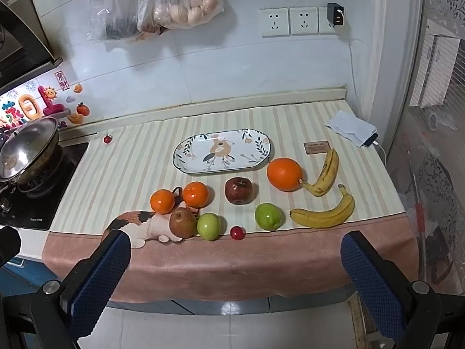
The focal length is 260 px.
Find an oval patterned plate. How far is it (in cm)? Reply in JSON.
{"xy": [244, 148], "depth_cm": 73.0}
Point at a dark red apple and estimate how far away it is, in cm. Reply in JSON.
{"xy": [237, 187], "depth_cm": 56.9}
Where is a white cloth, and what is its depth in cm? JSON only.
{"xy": [347, 126], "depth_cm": 71.6}
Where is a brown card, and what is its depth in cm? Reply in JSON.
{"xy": [313, 148], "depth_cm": 69.8}
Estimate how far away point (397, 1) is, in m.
0.46
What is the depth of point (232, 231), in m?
0.54
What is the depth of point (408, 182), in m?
0.76
